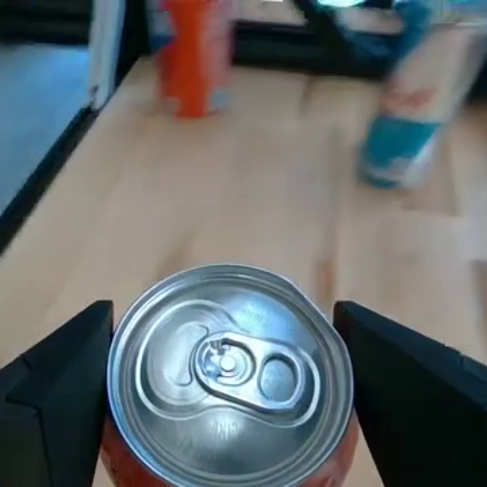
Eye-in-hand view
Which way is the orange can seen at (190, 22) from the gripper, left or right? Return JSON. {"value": "left"}
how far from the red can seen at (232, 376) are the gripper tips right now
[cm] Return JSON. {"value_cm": 2}
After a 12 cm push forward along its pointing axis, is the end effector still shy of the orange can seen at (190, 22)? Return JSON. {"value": true}
